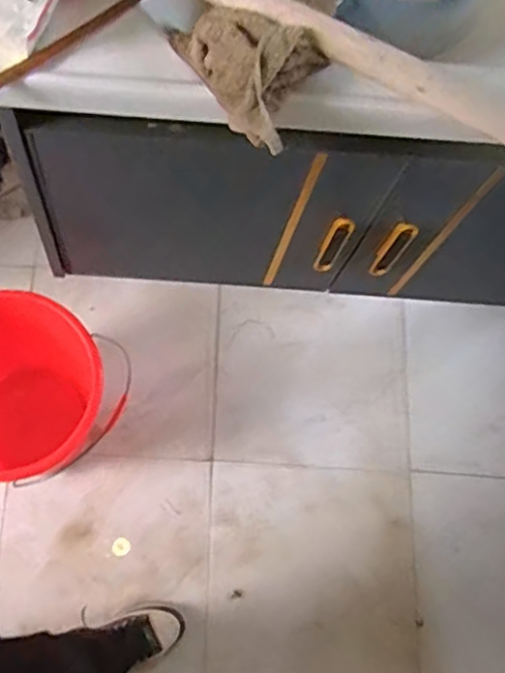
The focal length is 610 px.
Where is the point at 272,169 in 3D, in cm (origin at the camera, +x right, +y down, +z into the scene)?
(1.7, -16.2, 62.9)

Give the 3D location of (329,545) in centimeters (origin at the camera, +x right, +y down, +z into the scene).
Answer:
(14.9, 41.5, 120.3)

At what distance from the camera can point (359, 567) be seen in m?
1.190

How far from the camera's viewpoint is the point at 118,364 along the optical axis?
3.835ft

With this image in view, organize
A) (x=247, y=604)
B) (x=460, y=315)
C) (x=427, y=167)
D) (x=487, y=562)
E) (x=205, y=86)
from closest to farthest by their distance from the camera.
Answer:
(x=205, y=86), (x=427, y=167), (x=247, y=604), (x=487, y=562), (x=460, y=315)

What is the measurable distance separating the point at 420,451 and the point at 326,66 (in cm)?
95.4

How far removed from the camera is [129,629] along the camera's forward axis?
101.3 centimetres

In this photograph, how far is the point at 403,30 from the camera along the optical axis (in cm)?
63.8

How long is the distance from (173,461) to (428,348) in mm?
684

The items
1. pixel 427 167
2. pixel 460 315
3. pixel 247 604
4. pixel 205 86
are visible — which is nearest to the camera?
pixel 205 86

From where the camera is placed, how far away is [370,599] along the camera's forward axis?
46.00 inches

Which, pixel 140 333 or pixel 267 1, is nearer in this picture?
pixel 267 1

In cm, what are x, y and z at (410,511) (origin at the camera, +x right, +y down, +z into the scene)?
(31.2, 35.3, 124.9)

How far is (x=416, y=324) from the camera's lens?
5.067 feet

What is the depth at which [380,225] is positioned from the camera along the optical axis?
2.393ft

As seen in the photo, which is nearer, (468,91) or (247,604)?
(468,91)

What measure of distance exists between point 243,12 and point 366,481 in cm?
94.8

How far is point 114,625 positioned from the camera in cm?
101.6

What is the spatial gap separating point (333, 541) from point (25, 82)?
3.276ft

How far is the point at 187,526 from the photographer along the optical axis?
1.176 metres

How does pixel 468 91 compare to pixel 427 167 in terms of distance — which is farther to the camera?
pixel 427 167

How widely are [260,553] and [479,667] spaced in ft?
1.572

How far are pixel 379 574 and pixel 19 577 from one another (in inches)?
27.14
